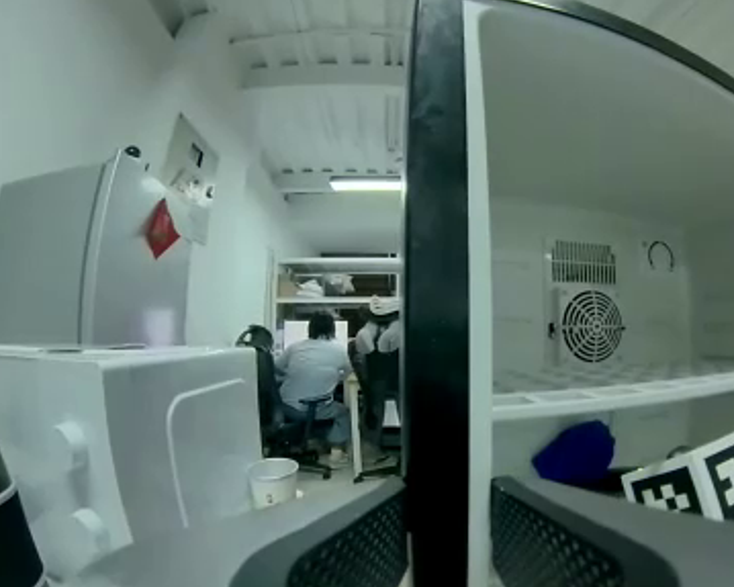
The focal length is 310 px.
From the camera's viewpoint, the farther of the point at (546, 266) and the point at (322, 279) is the point at (322, 279).
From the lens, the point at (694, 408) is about 239mm away.
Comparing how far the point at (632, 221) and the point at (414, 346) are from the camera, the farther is the point at (632, 221).
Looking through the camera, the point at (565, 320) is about 279mm away.
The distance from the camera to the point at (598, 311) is 273mm.
